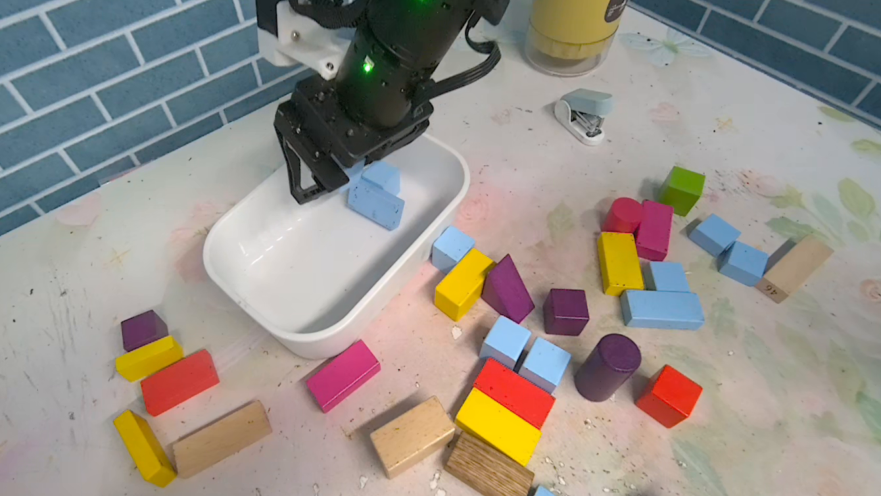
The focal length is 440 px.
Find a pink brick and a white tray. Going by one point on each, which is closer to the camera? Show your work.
Pink brick: pixel (354, 365), depth ≈ 37.5 cm
White tray: pixel (311, 266), depth ≈ 44.6 cm
Depths: 37.5 < 44.6
Closer: pink brick
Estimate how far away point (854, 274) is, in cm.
41.2
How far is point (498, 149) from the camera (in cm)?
52.0
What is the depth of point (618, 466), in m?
0.336
